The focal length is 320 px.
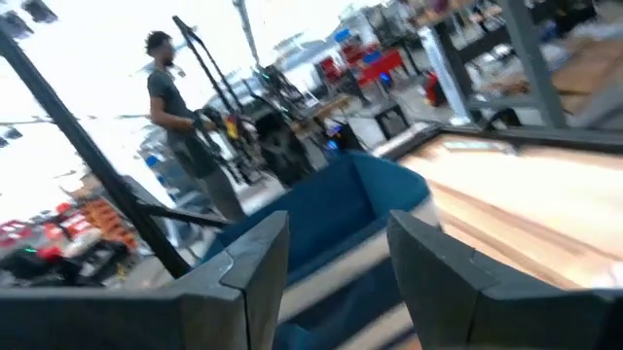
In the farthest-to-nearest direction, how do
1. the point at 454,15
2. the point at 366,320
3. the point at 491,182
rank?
the point at 454,15 > the point at 491,182 > the point at 366,320

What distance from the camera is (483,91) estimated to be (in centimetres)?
192.3

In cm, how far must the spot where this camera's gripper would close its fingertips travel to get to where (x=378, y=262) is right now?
18.3

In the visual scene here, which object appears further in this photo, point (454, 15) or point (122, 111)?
point (122, 111)

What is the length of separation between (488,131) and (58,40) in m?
5.052

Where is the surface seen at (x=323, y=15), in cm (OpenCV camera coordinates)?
(21.5, -244.3, 487.0)

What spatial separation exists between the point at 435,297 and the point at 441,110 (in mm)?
4020

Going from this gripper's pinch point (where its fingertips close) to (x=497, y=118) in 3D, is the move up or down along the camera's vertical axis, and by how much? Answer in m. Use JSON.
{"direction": "up", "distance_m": 0.125}

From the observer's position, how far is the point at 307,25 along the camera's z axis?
15.826 feet

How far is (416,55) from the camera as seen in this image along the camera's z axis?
220.75 inches

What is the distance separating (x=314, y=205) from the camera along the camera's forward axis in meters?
0.538

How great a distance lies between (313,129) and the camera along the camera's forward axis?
621mm

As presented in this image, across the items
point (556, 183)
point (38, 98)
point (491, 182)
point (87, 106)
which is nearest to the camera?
point (556, 183)

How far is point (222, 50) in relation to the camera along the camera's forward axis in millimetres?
4625

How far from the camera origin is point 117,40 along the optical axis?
13.698 feet

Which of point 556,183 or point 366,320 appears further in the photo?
point 556,183

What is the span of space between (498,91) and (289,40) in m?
3.654

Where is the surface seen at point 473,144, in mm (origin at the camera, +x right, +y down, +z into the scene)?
(328, -57, 631)

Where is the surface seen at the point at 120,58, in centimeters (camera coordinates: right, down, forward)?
(-257.7, -155.3, 426.4)

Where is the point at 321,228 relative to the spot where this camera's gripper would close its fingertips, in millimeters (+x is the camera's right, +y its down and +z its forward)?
(10, 77, 430)

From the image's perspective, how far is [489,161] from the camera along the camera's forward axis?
535 mm

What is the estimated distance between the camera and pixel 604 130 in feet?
1.385

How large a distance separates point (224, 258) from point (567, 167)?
49.5 cm

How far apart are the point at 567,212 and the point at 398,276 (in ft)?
1.168

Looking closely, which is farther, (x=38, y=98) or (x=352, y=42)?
(x=352, y=42)

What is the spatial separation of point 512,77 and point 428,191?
187.3cm

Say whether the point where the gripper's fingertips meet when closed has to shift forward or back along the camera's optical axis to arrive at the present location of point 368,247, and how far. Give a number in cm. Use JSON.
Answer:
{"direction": "forward", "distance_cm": 16.0}
